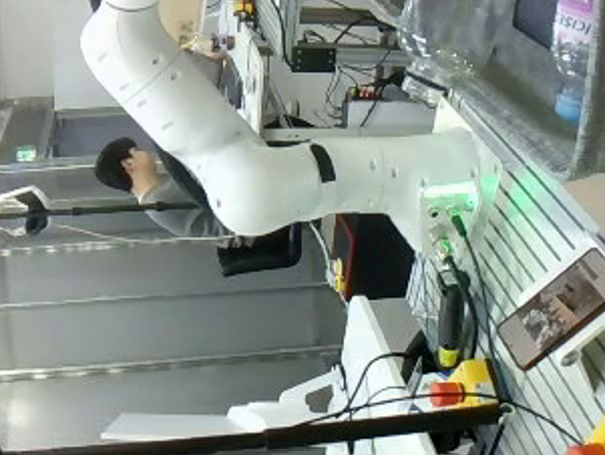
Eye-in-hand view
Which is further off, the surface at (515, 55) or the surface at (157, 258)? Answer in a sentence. Between the surface at (157, 258) and the surface at (515, 55), the one that lies farther from the camera is the surface at (157, 258).
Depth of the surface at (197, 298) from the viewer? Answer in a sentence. The picture puts the surface at (197, 298) at a depth of 4.33 metres.
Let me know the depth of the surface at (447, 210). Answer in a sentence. The surface at (447, 210) has a depth from the camera of 1.03 metres.
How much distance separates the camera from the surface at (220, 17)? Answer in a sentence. From where the picture was taken, the surface at (220, 17) is about 2.96 metres away.
